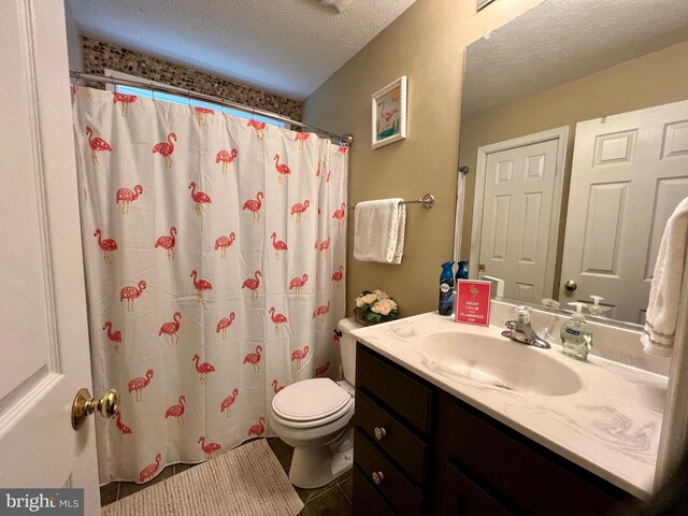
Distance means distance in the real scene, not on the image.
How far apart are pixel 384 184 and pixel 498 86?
2.22 feet

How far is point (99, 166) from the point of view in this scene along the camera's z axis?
1177 millimetres

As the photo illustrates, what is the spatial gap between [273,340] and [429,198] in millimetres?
1188

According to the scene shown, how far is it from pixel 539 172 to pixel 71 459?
1408 millimetres

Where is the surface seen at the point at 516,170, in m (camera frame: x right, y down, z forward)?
(0.65, -0.33, 1.03)

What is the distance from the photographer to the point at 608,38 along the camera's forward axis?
81 cm

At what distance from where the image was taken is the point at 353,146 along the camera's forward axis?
181 cm

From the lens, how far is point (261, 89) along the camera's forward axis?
2174 millimetres

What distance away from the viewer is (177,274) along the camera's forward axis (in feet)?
4.51

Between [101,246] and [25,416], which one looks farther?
[101,246]

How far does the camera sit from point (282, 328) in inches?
65.5

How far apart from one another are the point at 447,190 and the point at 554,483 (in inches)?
41.2

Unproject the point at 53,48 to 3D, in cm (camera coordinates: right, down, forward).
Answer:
(-48, -35, 46)

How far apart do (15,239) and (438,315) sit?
123cm

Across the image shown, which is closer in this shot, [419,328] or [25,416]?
[25,416]

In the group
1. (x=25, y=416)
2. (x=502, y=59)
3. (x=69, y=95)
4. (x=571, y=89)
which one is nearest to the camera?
(x=25, y=416)

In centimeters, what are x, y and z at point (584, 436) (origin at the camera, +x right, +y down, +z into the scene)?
(44, 33, 51)

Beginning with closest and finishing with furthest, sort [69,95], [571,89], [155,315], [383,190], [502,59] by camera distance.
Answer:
[69,95] < [571,89] < [502,59] < [155,315] < [383,190]

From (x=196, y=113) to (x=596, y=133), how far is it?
1.59m

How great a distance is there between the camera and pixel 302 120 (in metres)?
2.37

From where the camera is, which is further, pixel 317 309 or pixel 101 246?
pixel 317 309

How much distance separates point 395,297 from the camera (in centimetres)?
153

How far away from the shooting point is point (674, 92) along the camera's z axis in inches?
27.5
